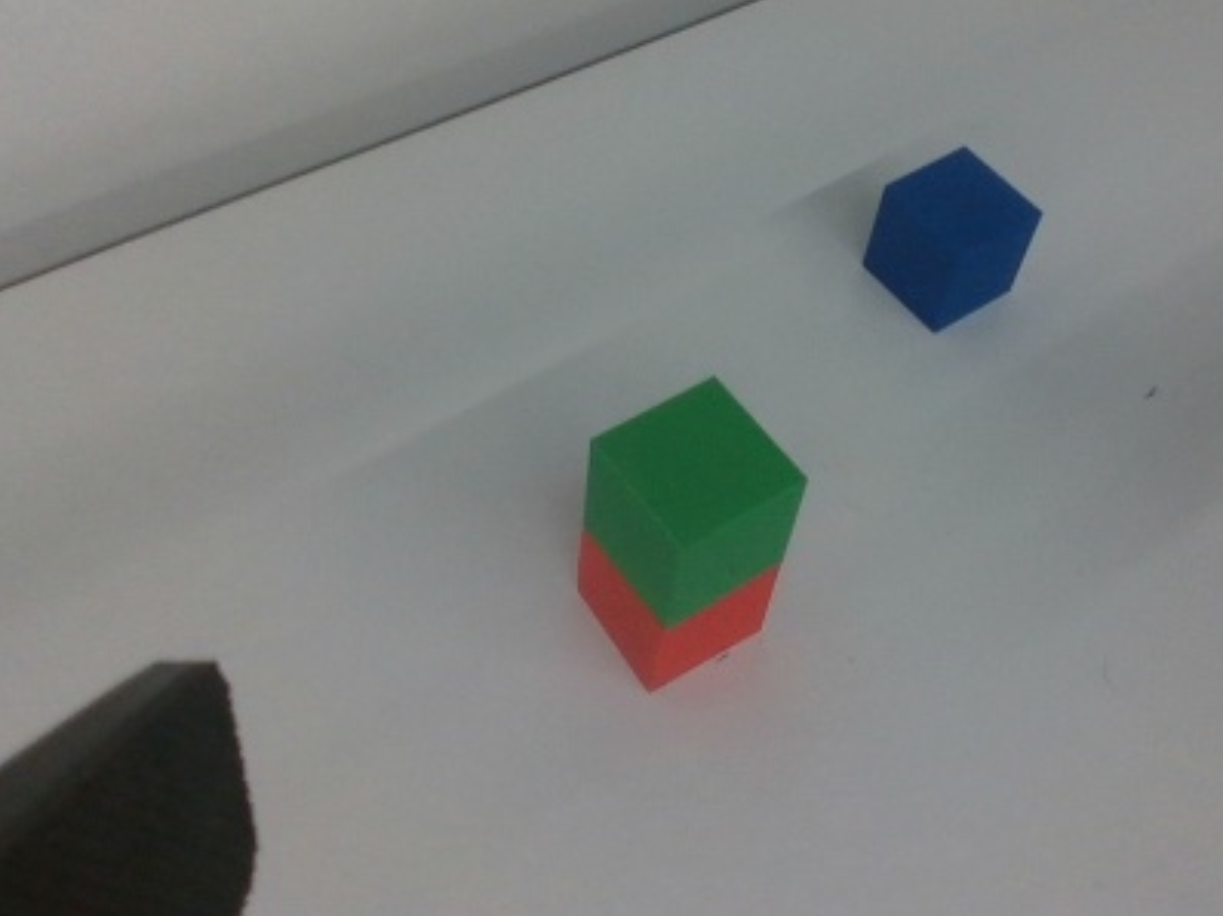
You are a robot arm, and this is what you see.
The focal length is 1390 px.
Is the right half of the image free of the blue cube @ (x=954, y=216)?
Answer: No
If you push the blue cube @ (x=954, y=216) toward the centre of the photo, on which side of it are you, left or right?
Answer: Right
